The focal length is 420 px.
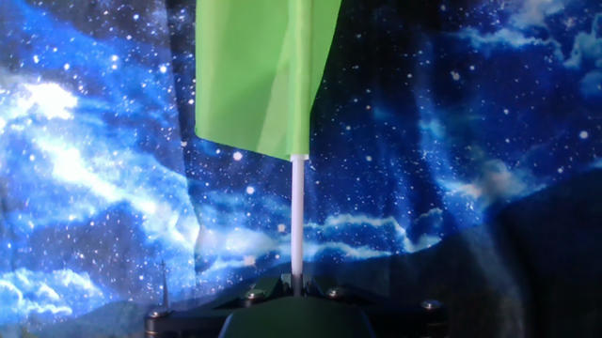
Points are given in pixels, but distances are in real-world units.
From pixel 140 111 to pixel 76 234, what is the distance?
151mm

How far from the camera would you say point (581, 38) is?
0.425 metres

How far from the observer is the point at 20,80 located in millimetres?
449

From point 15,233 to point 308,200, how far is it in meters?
0.322

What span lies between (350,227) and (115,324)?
27.8 centimetres

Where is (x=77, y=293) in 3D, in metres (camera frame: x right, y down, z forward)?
(-0.247, 0.140, 0.466)

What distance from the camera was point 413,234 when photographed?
1.462 ft

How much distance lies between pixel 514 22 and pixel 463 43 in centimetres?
5.4

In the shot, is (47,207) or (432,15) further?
(47,207)

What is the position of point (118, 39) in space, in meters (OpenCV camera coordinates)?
(-0.192, -0.130, 0.442)

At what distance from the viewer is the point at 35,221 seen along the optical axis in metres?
0.462

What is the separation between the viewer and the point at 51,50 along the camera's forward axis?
1.461ft

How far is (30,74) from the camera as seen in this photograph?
0.448 meters

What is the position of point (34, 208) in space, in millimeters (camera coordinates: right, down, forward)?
(-291, 47, 461)

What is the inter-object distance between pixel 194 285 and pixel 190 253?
3.5cm

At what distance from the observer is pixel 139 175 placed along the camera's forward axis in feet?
1.488

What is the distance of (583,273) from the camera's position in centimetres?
44.2

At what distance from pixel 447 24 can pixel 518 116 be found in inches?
4.65

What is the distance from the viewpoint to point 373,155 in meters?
0.441
